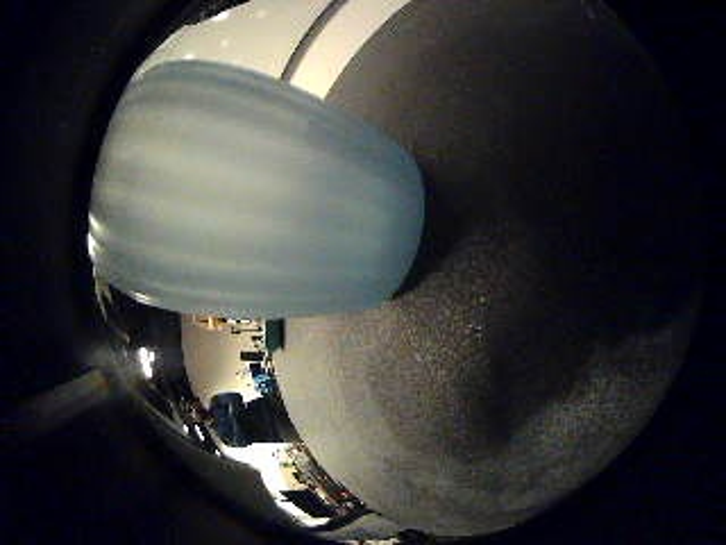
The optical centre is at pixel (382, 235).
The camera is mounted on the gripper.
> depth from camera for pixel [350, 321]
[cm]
It's about 9.6 centimetres away.
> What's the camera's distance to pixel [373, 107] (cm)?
13.2 centimetres.
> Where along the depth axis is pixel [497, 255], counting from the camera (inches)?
1.8 inches or so.
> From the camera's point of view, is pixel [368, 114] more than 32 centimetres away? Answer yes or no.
No.
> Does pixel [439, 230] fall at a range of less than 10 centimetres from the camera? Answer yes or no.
Yes.
